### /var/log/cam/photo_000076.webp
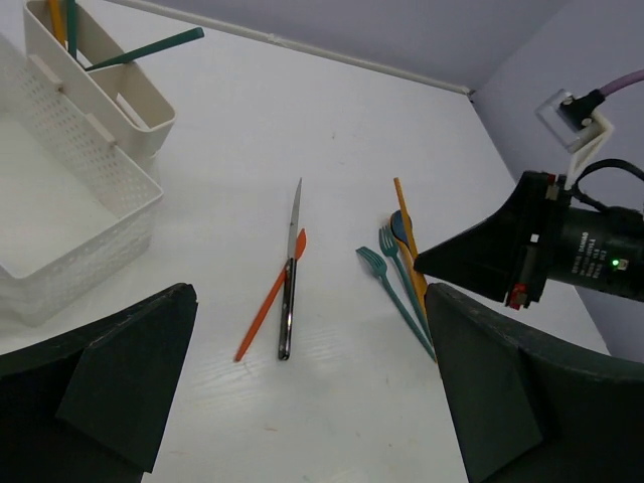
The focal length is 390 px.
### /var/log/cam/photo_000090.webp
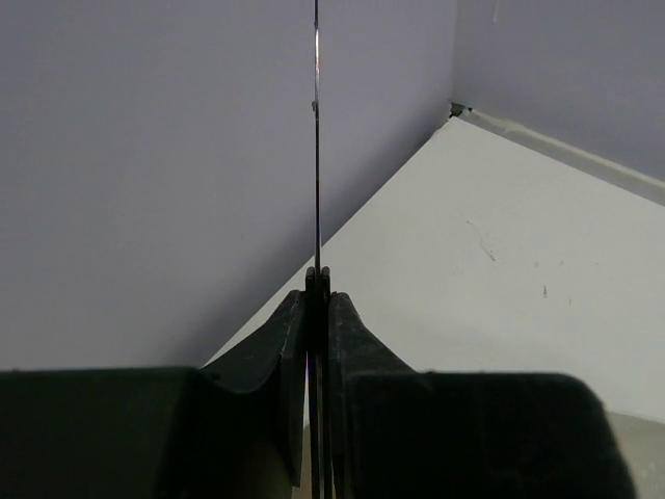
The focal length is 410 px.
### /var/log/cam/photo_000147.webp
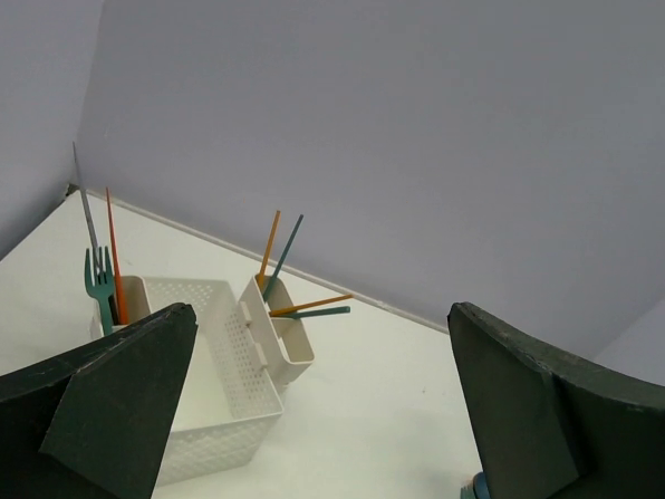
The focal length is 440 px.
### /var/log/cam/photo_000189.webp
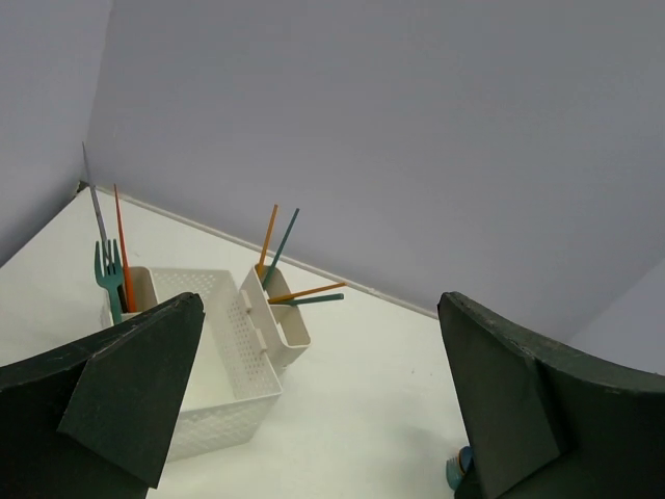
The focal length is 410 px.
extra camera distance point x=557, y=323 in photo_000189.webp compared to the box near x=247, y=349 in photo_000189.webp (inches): 20.2
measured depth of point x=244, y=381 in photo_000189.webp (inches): 19.9
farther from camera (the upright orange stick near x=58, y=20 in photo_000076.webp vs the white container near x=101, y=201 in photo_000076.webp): white container
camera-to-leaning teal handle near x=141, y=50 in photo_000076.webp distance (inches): 11.8
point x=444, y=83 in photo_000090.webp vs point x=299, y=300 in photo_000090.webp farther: point x=444, y=83 in photo_000090.webp
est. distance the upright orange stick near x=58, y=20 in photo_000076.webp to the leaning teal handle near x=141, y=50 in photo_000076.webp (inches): 2.6
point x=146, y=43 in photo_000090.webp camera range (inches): 8.1
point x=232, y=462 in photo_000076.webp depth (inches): 13.6
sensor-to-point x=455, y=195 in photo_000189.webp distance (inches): 30.7
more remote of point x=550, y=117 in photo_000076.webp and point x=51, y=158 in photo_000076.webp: point x=51, y=158 in photo_000076.webp
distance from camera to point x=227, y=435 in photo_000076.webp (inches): 13.9
